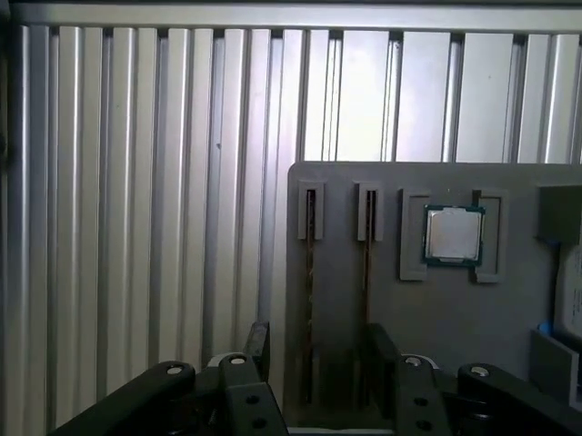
Prompt: Range to the processor chip near (453, 233), in meters?
Response: 0.220

Prompt: How far is the grey holder tray near (455, 336) from where the picture was taken, in meters?
Response: 0.235

Prompt: How much distance separates the camera from the surface at (18, 371), in meters?
Response: 0.270

Prompt: What's the z-distance of the surface at (465, 358) from the camera, in meters?
Response: 0.235

